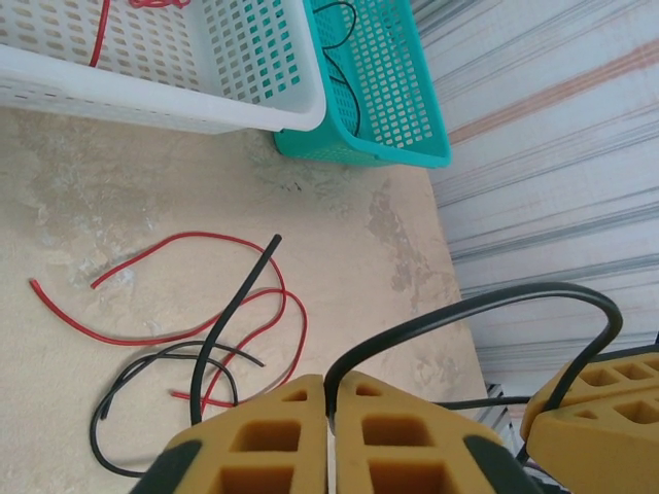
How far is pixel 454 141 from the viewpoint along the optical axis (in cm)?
77.1

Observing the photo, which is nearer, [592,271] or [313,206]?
[313,206]

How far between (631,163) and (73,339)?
2.443 ft

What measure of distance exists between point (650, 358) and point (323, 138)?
294mm

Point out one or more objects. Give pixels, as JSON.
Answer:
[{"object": "cable", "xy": [469, 309]}]

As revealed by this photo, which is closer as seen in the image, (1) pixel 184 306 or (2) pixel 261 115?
(2) pixel 261 115

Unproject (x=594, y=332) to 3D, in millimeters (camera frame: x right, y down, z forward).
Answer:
(442, 145, 652)

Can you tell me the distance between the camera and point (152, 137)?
32.6cm

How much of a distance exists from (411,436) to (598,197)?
0.71m

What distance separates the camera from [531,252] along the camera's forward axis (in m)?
0.70

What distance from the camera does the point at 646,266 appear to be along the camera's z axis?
0.61 metres

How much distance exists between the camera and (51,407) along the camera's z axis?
233 mm

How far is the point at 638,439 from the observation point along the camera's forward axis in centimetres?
10.7

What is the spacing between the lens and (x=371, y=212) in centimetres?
55.2

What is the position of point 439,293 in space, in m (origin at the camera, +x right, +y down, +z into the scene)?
(0.184, 0.080, 0.649)

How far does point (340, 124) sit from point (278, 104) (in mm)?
56

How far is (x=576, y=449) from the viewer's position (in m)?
0.12

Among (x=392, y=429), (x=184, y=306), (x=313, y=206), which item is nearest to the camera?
(x=392, y=429)
